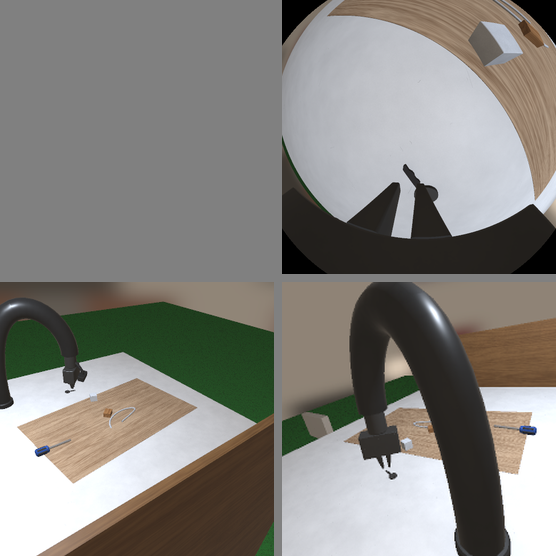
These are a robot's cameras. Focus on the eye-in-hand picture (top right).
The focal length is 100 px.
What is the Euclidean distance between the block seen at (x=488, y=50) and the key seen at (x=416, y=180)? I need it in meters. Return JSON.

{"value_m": 0.122}

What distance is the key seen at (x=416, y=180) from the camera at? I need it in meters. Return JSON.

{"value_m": 0.085}

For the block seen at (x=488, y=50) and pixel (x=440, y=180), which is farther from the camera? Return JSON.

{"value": "pixel (x=440, y=180)"}

